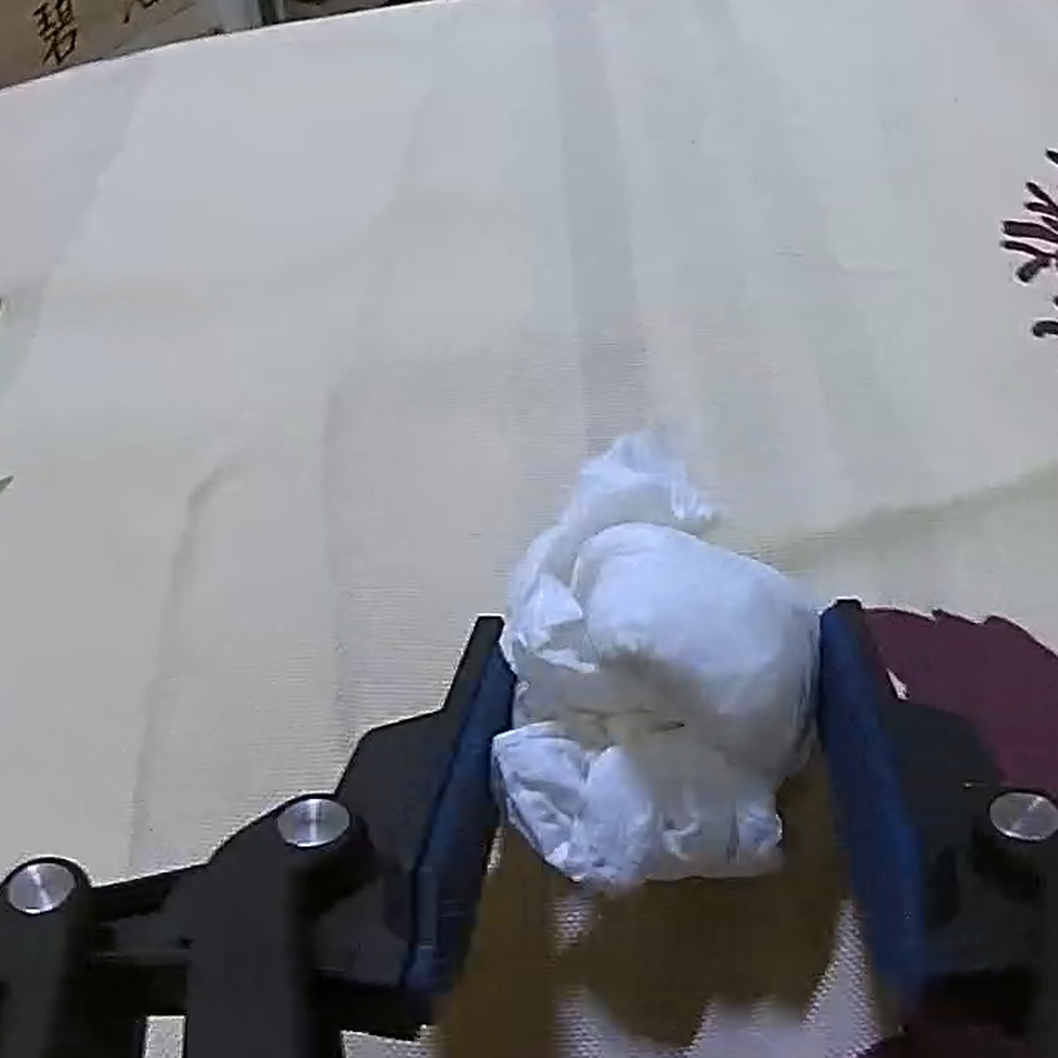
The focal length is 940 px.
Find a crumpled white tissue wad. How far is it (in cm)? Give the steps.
Location: (655, 699)
Endpoints: (509, 660), (818, 668)
Span in pixels = √((818 − 509)² + (668 − 660)²) = 309 px
True span ≈ 3.5 cm
Depth = focal length × true span / span in pixels = 940 × 3.5 / 309 = 10.6 cm
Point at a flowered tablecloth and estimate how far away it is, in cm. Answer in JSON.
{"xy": [287, 331], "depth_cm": 17.3}
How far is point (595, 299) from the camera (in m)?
0.179
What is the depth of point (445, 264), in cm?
18.5
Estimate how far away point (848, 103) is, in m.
0.226
